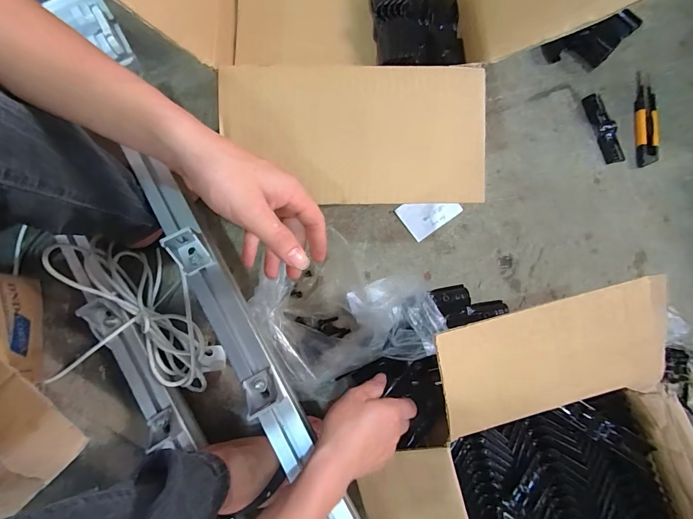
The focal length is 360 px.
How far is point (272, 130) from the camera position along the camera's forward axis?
0.352 metres

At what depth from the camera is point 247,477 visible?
0.426m

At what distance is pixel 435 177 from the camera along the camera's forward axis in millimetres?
346

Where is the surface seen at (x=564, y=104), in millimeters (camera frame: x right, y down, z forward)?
(394, -282, 649)

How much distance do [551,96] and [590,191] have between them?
18.8cm

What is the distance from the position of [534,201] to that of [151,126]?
58.5 cm

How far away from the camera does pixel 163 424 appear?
48.6 cm

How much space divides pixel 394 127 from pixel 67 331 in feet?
1.873

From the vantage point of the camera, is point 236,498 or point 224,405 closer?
point 236,498

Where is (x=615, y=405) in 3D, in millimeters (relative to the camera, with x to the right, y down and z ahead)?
(358, 194, 479)

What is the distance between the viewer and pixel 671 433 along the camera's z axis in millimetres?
444

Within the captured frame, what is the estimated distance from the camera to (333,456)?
342 mm

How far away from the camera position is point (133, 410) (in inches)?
20.50

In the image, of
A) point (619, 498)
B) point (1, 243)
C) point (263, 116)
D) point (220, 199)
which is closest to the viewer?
point (220, 199)

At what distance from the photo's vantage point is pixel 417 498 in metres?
0.418

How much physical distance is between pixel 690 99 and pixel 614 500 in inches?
27.27

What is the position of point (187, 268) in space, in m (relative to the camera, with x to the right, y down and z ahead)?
(-0.187, 0.010, 0.423)

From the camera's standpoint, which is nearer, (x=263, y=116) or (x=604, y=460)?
(x=263, y=116)

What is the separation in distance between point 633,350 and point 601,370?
4.2cm

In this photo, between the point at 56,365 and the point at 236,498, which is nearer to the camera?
the point at 236,498

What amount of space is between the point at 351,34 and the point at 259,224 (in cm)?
31.9

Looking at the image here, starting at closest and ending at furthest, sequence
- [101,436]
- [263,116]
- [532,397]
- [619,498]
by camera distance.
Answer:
1. [263,116]
2. [532,397]
3. [619,498]
4. [101,436]

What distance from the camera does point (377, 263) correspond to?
58.5 cm
